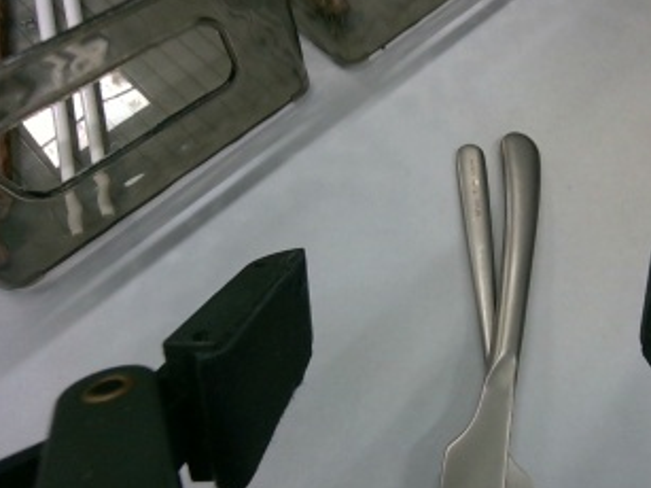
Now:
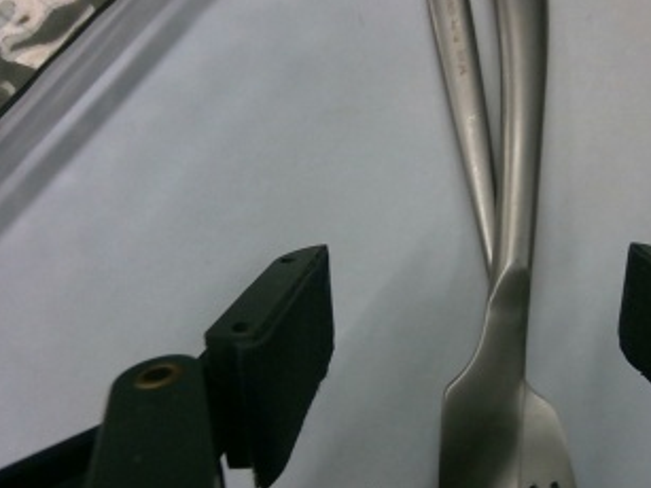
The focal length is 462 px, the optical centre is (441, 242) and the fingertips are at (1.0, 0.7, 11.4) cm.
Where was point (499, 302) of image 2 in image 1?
[494, 380]
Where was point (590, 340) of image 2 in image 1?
[563, 426]
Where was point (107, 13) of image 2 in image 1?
[197, 170]
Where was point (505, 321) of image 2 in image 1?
[499, 394]
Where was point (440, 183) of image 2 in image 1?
[453, 291]
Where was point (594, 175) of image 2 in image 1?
[569, 297]
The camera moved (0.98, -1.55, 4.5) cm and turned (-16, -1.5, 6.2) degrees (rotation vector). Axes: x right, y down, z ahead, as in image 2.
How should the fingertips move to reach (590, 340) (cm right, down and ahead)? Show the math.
Same point in image 1: (563, 426)
Lens distortion: small
Corrected for the turn = (563, 426) rotated by (16, 1.5, -6.2) degrees = (579, 276)
Shift in y = 276 - 340 = -64 px
Pixels from centre = 276 - 242 = 34 px
Depth = (focal length * move down - pixels from centre * move ahead) / shift = (462 * (-1.55) - 34 * 4.5) / (-64) = (-716.1 - 153) / (-64) = -869.1 / (-64) = 13.6 cm
Right of the camera = (x - centre x) * depth / focal length = (590 - 441) * 13.6 / 462 = 4.4 cm
Down from the camera = (y - centre y) * depth / focal length = (340 - 242) * 13.6 / 462 = 2.9 cm
Offset = (right, down, depth) - fingertips = (4.4, 2.9, 13.6) - (1.0, 0.7, 11.4) = (3.4, 2.2, 2.2) cm
Would closing now pinch that exact spot? no
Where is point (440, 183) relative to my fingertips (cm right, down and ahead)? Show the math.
Same point in image 1: (453, 291)
Lens distortion: small
Corrected for the turn = (453, 291) rotated by (16, 1.5, -6.2) degrees = (464, 159)
Shift in x = 464 - 440 = 24 px
Pixels from centre = 464 - 441 = 23 px
Depth = (focal length * move right - pixels from centre * move ahead) / shift = (462 * 0.98 - 23 * 4.5) / 24 = (452.76 - 103.5) / 24 = 349.26 / 24 = 14.6 cm
Right of the camera = (x - centre x) * depth / focal length = (440 - 441) * 14.6 / 462 = 0.0 cm
Down from the camera = (y - centre y) * depth / focal length = (183 - 242) * 14.6 / 462 = -1.9 cm
Offset = (right, down, depth) - fingertips = (0.0, -1.9, 14.6) - (1.0, 0.7, 11.4) = (-1.0, -2.6, 3.2) cm
Would closing now pinch that exact spot? no
